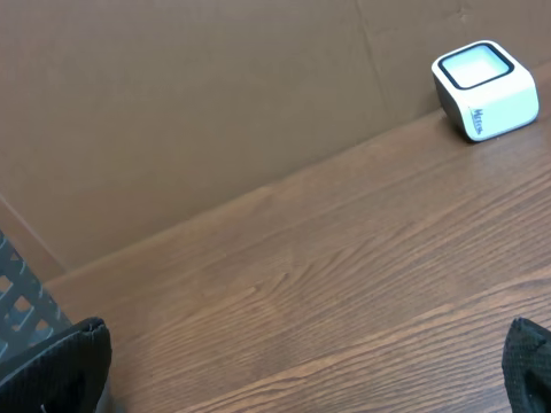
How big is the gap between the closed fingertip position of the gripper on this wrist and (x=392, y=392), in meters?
0.20

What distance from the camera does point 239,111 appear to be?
598 mm

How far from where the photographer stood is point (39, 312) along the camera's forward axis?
0.926ft

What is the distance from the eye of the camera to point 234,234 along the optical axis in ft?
1.77

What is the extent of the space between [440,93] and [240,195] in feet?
1.18

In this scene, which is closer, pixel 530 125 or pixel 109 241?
pixel 530 125

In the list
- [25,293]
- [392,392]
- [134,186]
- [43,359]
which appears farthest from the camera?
[134,186]

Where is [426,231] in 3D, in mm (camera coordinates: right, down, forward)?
(152, 25, 366)

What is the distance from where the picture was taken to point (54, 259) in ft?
2.36

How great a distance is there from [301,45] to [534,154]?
0.35 meters

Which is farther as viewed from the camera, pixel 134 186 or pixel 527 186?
pixel 134 186

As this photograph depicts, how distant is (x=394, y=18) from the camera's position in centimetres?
53.9

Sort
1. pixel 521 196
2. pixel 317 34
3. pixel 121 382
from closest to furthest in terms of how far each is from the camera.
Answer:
1. pixel 521 196
2. pixel 121 382
3. pixel 317 34

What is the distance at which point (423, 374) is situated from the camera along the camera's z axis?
24.8 cm

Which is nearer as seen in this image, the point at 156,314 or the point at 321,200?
the point at 156,314

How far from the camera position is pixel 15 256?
0.928 ft

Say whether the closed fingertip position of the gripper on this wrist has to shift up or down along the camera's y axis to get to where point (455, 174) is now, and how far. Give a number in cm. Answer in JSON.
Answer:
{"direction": "up", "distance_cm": 7.1}

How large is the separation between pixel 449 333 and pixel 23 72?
0.65m

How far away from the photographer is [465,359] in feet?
0.80

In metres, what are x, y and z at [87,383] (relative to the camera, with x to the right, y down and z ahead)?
(-0.040, 0.038, 0.082)

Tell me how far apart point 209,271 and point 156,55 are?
1.073ft

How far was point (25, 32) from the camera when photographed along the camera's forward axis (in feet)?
1.80

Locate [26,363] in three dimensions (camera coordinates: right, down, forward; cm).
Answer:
(-4.5, 2.8, 7.0)

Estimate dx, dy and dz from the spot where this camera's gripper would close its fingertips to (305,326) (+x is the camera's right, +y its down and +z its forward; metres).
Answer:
(0.022, 0.074, 0.239)

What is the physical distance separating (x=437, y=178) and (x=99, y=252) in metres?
0.60

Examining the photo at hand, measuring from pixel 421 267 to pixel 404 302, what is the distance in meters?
0.04

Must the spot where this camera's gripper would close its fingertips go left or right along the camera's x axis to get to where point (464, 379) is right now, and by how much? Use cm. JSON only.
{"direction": "right", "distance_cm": 11.8}
